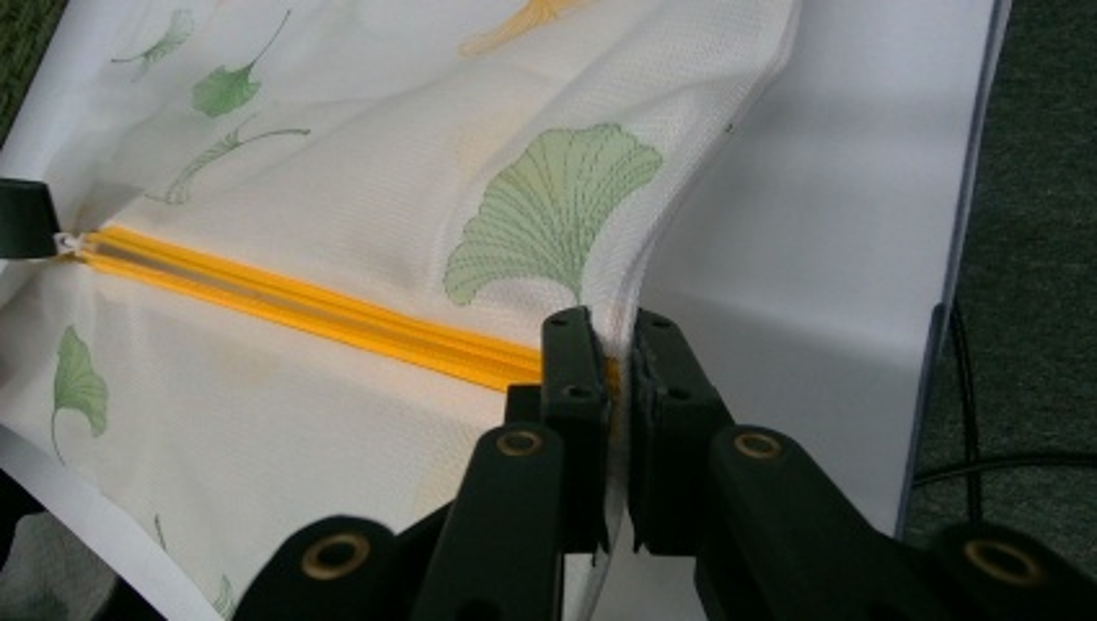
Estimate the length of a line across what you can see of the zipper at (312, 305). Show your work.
Actual size ≈ 1.4 cm
Endpoints: (306, 331), (318, 287)
Size in the image = √((318 − 306)² + (331 − 287)²) = 46 px
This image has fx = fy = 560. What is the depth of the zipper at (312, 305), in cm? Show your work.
Depth = focal length × actual size / size in the image = 560 × 1.4 / 46 = 17.0 cm
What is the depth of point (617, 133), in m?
0.13
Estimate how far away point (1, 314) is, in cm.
25.4
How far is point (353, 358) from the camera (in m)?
0.16
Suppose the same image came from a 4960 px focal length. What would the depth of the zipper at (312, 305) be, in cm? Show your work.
Depth = focal length × actual size / size in the image = 4960 × 1.4 / 46 = 151.0 cm
